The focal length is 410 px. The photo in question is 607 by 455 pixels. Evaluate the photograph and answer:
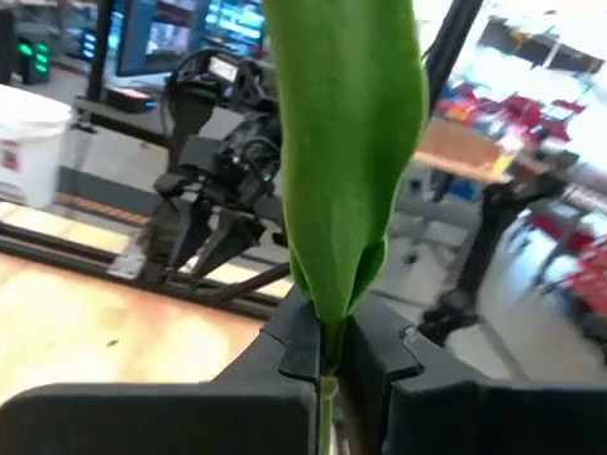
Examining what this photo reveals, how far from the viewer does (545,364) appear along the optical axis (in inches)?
116.34

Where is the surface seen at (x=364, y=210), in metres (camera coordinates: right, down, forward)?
(0.012, -0.003, 0.082)

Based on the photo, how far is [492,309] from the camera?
11.318 feet

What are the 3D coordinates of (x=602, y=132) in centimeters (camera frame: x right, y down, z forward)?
(296.8, -94.9, 419.6)

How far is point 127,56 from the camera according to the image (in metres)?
1.178

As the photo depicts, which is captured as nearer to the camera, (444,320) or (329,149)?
(329,149)

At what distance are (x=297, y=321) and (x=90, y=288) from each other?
788mm

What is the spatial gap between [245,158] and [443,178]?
3.211m

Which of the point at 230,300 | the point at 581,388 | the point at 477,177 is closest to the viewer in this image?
the point at 581,388

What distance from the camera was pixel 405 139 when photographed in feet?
0.261

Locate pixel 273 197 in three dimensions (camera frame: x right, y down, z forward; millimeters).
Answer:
(-31, -30, 413)

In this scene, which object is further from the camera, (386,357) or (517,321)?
(517,321)

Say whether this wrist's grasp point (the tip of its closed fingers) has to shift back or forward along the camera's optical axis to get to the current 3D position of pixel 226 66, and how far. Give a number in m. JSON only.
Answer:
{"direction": "forward", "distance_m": 0.449}

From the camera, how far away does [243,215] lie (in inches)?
16.47

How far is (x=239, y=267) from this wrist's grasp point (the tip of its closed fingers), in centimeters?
88.3

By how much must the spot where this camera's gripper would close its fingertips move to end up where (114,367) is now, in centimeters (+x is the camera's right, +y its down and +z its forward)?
(-29.9, 19.7, 50.8)

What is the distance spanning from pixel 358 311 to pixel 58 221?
980 millimetres

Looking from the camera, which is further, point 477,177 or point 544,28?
point 544,28

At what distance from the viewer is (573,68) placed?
4.215 meters

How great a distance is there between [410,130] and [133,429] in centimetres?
6.7

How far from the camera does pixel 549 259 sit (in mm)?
4265

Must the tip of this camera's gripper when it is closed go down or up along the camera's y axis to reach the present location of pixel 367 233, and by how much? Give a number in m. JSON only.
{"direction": "up", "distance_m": 0.019}

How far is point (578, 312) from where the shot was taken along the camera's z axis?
12.737 ft

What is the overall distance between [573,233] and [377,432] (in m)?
4.844

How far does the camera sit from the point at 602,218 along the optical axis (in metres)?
3.943

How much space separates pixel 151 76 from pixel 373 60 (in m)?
1.465

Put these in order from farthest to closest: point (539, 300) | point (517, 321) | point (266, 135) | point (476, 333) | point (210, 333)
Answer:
point (539, 300) > point (517, 321) > point (476, 333) > point (210, 333) > point (266, 135)
